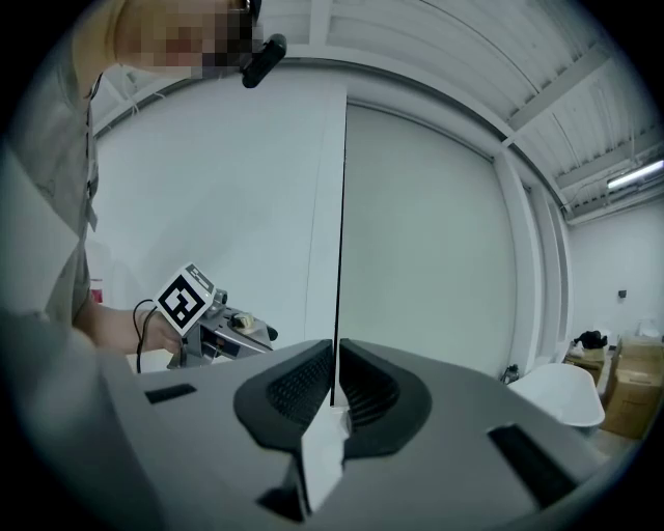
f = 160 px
**Roughly how much farther back than the spot at pixel <325, 287> is the spot at pixel <397, 187>? (Unit: cm)**
around 27.7 centimetres

**depth of the spot at pixel <357, 292>
(Unit: cm)**
around 66.8 centimetres

**Distance from camera: which is greater, the spot at pixel <317, 193> or the spot at pixel <400, 342>?**
the spot at pixel <400, 342>

**How far would I have to move to get from the spot at pixel <357, 292> to the spot at pixel <400, 342> in a straight line? (Unit: cm)**
around 33.6 centimetres

**What's the distance from my viewpoint to the spot at pixel <357, 208>? (Unit: cm)**
around 71.7 centimetres

**Range to the spot at pixel <361, 294>? (Unit: cm)**
around 67.1 centimetres

**How distant is the spot at pixel <325, 287> from the spot at pixel <357, 208>? (Unit: cm)**
around 42.4 centimetres

